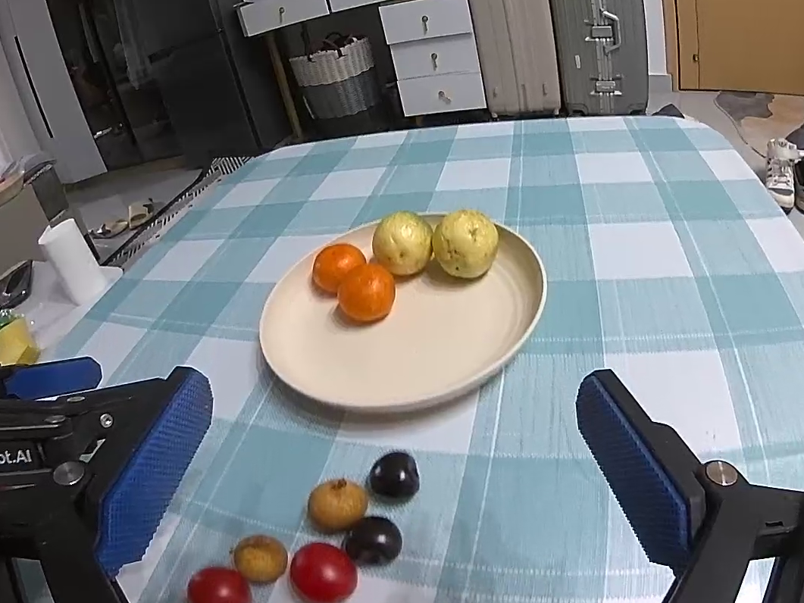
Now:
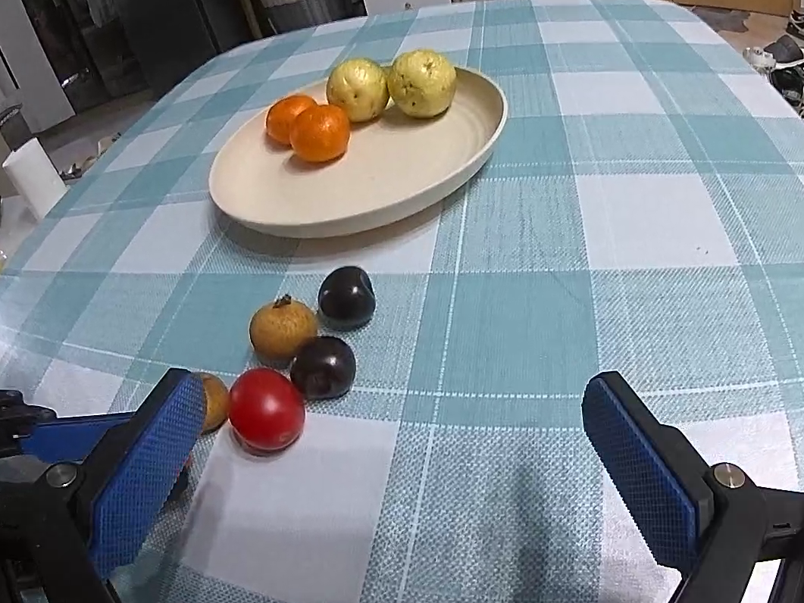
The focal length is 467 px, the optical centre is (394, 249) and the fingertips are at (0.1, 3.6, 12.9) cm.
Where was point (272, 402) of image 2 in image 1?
[330, 572]
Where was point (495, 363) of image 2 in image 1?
[522, 542]
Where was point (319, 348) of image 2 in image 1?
[370, 527]
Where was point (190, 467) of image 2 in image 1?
out of view
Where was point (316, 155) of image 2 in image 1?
[362, 315]
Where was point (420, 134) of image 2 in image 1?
[462, 299]
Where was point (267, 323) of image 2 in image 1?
[325, 503]
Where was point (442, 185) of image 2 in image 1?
[483, 375]
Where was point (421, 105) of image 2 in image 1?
[464, 270]
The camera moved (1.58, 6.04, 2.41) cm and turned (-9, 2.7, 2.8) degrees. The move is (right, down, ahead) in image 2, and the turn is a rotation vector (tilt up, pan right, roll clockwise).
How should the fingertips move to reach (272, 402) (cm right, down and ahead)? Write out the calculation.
In image 1: (330, 572)
Lens distortion: too large to triangulate
Depth by eye ≈ 16.4 cm
Right of the camera ≈ -4.6 cm
Down from the camera ≈ 5.8 cm
Offset = (right, down, depth) - fingertips = (-4.6, 5.8, 16.4) - (0.1, 3.6, 12.9) = (-4.7, 2.2, 3.5) cm
Is that point where the fingertips would close? no
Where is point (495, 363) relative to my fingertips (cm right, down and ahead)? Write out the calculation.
In image 1: (522, 542)
Lens distortion: too large to triangulate
Depth by eye ≈ 18.2 cm
Right of the camera ≈ 4.1 cm
Down from the camera ≈ 4.7 cm
Offset = (right, down, depth) - fingertips = (4.1, 4.7, 18.2) - (0.1, 3.6, 12.9) = (4.0, 1.1, 5.3) cm
Is that point where the fingertips would close? no
